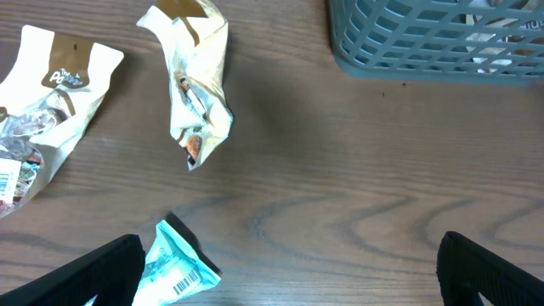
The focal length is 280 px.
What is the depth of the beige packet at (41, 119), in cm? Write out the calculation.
True size ≈ 20.7 cm
Edges: (3, 216), (75, 36)
Apparent size = √((75 - 3)² + (216 - 36)²) = 194 px
Depth = focal length · true size / apparent size = 280 · 20.7 / 194 = 29.9 cm
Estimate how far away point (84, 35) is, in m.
0.355
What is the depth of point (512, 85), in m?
0.415
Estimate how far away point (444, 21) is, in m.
0.254
